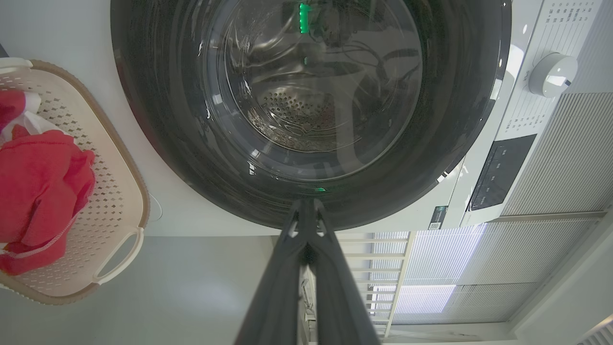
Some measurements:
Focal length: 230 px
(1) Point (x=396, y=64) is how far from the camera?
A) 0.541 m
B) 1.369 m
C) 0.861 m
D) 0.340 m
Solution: D
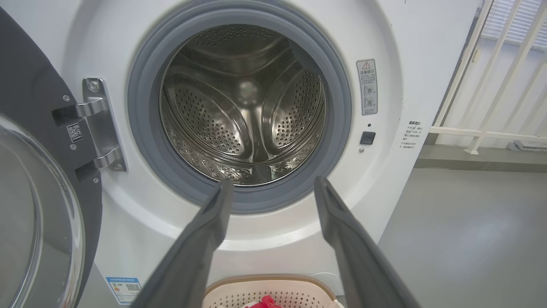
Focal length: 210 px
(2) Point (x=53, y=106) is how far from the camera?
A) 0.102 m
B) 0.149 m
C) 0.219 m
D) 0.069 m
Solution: C
